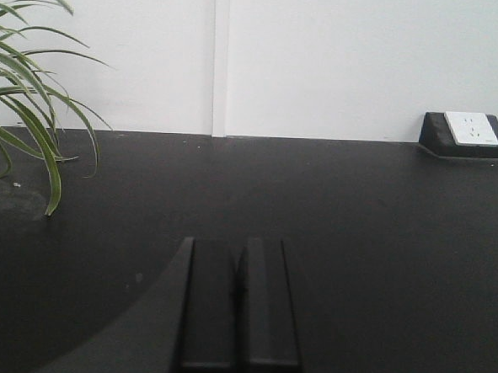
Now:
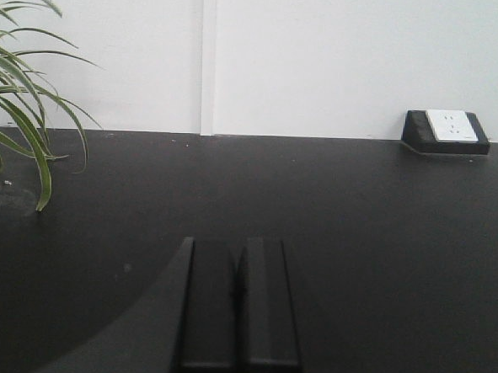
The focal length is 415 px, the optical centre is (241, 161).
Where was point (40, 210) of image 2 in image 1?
[49, 214]
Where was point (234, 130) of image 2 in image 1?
[246, 131]
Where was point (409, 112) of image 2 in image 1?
[427, 114]
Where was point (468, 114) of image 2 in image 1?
[488, 116]
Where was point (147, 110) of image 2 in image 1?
[158, 111]
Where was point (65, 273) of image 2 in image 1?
[73, 282]
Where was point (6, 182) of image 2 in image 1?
[15, 184]
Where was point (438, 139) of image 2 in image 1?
[458, 142]
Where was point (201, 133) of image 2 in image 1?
[213, 134]
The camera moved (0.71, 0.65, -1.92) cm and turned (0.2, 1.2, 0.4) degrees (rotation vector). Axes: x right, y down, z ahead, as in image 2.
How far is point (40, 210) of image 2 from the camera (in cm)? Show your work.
In image 1: (49, 214)
Lens distortion: small
Without the rotation = (49, 214) rotated by (-0.2, -1.2, -0.4) degrees = (39, 217)
Disparity in y = 217 - 210 = 7 px, too small to triangulate
Depth by eye ≈ 52.7 cm
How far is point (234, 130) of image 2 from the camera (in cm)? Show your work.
In image 1: (246, 131)
Lens distortion: small
Without the rotation = (246, 131) rotated by (-0.2, -1.2, -0.4) degrees = (237, 132)
Disparity in x = 237 - 234 = 3 px, too small to triangulate
Depth by eye ≈ 88.7 cm
